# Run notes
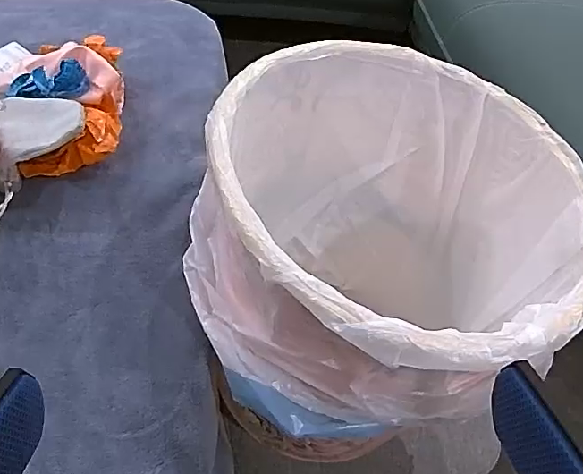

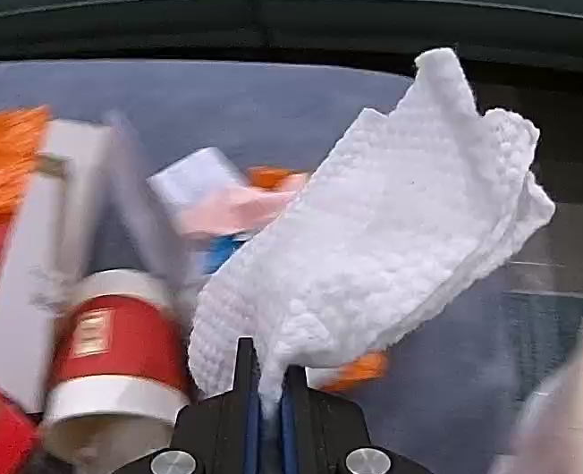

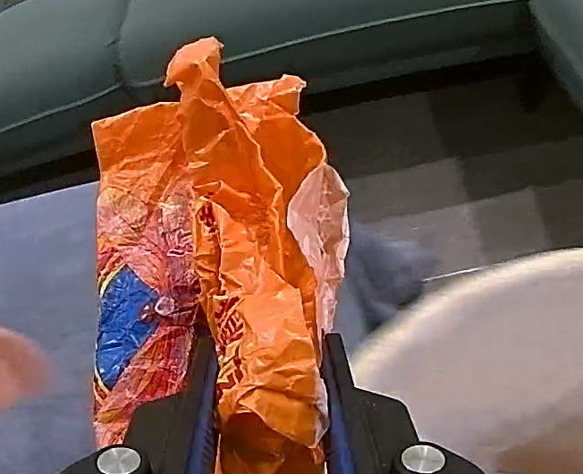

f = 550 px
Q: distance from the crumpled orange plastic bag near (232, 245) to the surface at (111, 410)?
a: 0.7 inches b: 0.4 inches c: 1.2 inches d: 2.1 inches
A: d
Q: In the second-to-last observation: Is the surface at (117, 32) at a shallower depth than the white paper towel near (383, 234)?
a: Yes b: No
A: b
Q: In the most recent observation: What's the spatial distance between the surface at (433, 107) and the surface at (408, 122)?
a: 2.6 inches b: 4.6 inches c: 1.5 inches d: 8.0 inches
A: a
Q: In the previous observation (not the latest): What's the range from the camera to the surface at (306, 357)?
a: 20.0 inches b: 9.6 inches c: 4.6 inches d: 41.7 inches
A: c
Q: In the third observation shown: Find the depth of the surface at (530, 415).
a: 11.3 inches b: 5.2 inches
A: a
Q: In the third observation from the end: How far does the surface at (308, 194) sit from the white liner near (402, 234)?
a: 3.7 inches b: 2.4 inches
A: a
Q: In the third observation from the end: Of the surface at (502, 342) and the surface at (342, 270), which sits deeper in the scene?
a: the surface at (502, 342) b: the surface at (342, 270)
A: b
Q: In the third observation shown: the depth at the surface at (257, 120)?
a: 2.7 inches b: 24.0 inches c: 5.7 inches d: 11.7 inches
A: c
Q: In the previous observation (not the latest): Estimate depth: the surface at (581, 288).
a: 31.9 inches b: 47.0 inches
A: a
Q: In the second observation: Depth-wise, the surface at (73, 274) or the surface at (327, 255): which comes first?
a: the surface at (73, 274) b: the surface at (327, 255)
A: b
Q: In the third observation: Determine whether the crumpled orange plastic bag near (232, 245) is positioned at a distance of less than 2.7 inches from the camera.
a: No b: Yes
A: a
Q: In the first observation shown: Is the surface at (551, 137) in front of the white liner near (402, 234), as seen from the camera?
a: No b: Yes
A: b
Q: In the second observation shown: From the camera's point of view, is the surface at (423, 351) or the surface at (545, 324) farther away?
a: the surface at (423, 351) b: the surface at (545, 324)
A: b
